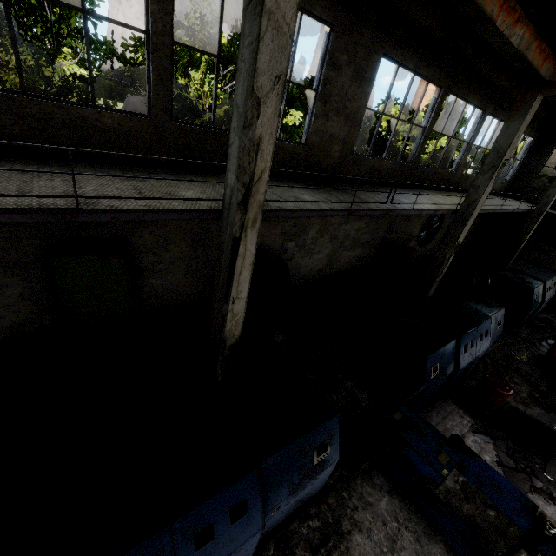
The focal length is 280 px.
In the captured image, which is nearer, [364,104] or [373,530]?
[373,530]

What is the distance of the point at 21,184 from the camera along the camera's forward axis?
3.66m

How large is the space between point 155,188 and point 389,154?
68.8 ft

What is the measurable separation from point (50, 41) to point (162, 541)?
1361cm

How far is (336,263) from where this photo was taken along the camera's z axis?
11.6m

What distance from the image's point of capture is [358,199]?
747 cm

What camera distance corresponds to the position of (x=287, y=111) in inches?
577

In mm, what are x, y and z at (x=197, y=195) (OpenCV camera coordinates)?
(-1388, -1418, 4801)

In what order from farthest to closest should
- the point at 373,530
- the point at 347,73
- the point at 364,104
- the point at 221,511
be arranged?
the point at 364,104
the point at 347,73
the point at 373,530
the point at 221,511

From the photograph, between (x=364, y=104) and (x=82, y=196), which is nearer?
(x=82, y=196)

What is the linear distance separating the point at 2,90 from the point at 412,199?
1016cm

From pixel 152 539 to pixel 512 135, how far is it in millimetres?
12015

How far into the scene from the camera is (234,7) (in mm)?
59625

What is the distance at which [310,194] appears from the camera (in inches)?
268

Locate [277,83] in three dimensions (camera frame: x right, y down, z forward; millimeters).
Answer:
(-5, -2439, 3492)

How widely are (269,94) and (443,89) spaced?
9847mm

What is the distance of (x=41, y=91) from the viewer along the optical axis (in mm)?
8688

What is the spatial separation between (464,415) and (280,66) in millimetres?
8499

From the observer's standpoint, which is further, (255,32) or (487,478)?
(487,478)

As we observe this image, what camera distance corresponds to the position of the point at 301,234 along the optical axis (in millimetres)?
9531

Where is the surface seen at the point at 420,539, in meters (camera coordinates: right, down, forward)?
(2.37, 4.32, 4.61)

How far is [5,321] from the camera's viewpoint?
5.77m

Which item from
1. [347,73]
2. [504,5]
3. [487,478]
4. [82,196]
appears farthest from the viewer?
[347,73]
